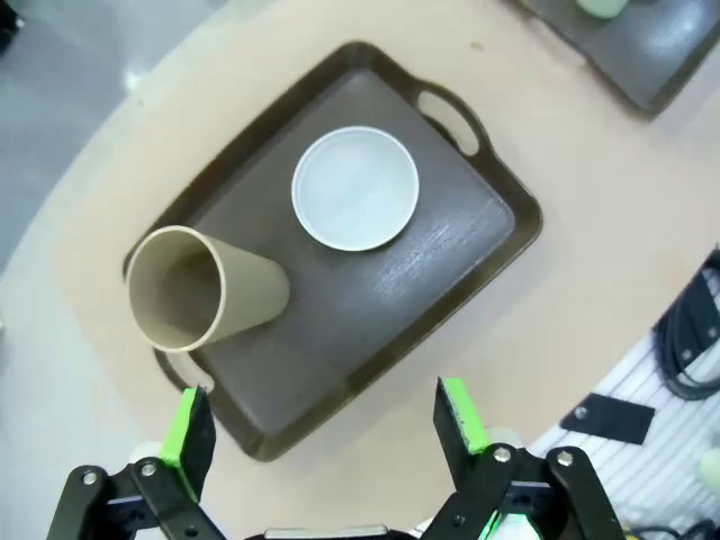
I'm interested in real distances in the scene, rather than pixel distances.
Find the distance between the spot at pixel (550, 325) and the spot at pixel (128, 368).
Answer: 49.4 cm
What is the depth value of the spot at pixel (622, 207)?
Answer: 36.3 cm
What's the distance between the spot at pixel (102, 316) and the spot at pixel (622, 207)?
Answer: 63.7 cm
